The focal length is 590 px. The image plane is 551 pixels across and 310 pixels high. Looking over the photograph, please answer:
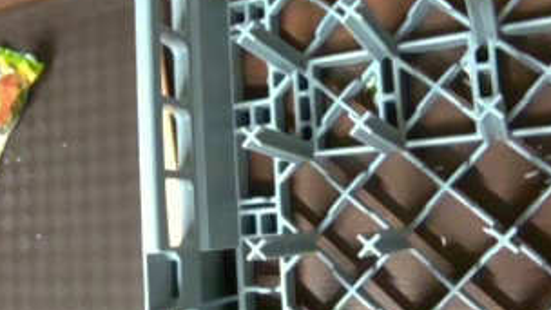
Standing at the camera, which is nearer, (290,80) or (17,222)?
(290,80)

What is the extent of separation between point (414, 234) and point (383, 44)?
105 millimetres

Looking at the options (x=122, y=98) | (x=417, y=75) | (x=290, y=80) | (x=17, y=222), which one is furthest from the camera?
(x=17, y=222)

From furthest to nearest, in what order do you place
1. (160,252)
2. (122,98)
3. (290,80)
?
1. (122,98)
2. (290,80)
3. (160,252)

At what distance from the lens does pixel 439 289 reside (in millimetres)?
327

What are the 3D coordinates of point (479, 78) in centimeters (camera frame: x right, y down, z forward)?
(10.6, -4.0, 32.0)

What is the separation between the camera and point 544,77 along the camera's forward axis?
12.05 inches

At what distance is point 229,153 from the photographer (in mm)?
360

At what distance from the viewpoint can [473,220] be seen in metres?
0.322

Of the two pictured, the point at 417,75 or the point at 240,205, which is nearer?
the point at 417,75

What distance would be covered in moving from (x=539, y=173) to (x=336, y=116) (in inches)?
4.30

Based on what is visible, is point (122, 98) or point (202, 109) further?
point (122, 98)

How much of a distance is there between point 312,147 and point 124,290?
17.1cm

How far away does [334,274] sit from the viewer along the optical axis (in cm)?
33.7

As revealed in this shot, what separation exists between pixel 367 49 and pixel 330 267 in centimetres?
12.3

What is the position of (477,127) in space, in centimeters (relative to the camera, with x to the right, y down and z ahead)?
(10.3, -1.4, 31.5)

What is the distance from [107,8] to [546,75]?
296 millimetres

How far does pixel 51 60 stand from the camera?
447mm

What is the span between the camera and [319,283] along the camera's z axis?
353mm

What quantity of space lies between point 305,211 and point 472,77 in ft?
0.393

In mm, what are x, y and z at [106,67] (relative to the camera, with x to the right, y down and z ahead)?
(-126, -64, 427)

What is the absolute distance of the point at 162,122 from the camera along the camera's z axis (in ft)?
0.979

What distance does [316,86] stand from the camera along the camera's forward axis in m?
0.351
